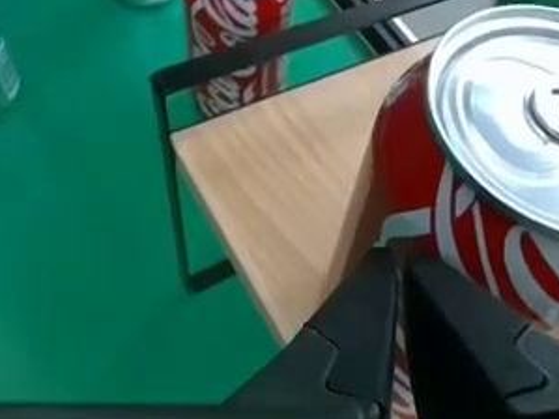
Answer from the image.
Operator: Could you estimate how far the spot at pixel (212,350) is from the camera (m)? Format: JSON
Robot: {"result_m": 0.35}
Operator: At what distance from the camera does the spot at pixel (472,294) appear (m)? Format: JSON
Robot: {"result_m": 0.08}
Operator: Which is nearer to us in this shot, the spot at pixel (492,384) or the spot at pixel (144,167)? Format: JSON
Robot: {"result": "spot at pixel (492,384)"}
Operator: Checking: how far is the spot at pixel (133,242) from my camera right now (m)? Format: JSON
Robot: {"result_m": 0.38}
